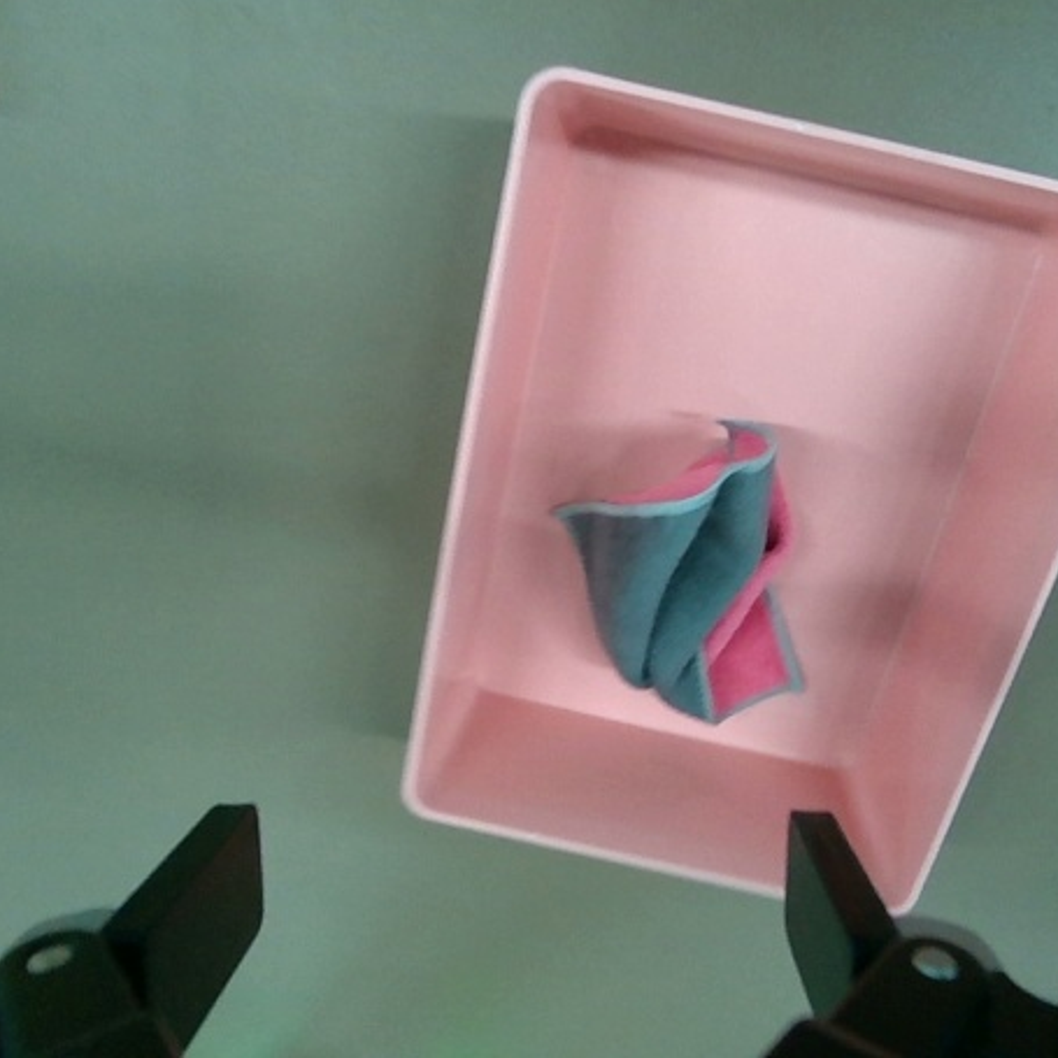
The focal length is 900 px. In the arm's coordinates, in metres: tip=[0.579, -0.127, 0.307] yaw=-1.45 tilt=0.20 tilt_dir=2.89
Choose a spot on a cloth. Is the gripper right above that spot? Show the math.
Cloth: pixel (689, 577)
Where the gripper would land: (608, 438)
Error right in the picture ≈ 0.039 m
Error up in the picture ≈ -0.050 m
Picture right, in the arm's axes = (cos(yaw), sin(yaw)) = (cos(-1.45), sin(-1.45)) = (0.121, -0.993)
Picture up, in the arm's axes = (-sin(yaw), cos(yaw)) = (0.993, 0.121)
Move = error right × picture right + error up × picture up = 0.039 × (0.121, -0.993) + (-0.050) × (0.993, 0.121) = (-0.045, -0.045) m
Target = tip + move = (0.579, -0.127) + (-0.045, -0.045) = (0.534, -0.172) m
Distance to move = √((-0.045)² + (-0.045)²) = 0.064 m
Lined up (within 0.02 m)? 0.064 ≥ 0.02, so no
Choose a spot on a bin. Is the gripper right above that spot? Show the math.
Bin: pixel (1052, 442)
Where the gripper would land: (608, 438)
Error right in the picture ≈ 0.189 m
Error up in the picture ≈ 0.014 m
Picture right, in the arm's axes = (cos(yaw), sin(yaw)) = (cos(-1.45), sin(-1.45)) = (0.121, -0.993)
Picture up, in the arm's axes = (-sin(yaw), cos(yaw)) = (0.993, 0.121)
Move = error right × picture right + error up × picture up = 0.189 × (0.121, -0.993) + 0.014 × (0.993, 0.121) = (0.037, -0.186) m
Target = tip + move = (0.579, -0.127) + (0.037, -0.186) = (0.616, -0.313) m
Distance to move = √(0.037² + (-0.186)²) = 0.190 m
Lined up (within 0.02 m)? 0.190 ≥ 0.02, so no
